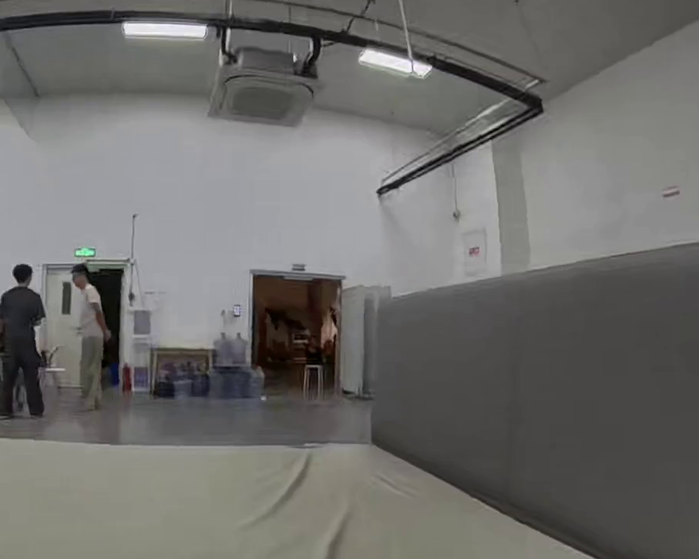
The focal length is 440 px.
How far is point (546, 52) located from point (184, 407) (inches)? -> 291.3 inches
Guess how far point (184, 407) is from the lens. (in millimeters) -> 5103 millimeters
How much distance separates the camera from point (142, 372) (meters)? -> 6.130 meters
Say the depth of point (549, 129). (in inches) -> 296.5 inches
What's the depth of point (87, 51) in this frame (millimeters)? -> 5486 millimeters
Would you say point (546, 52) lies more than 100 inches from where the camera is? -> Yes
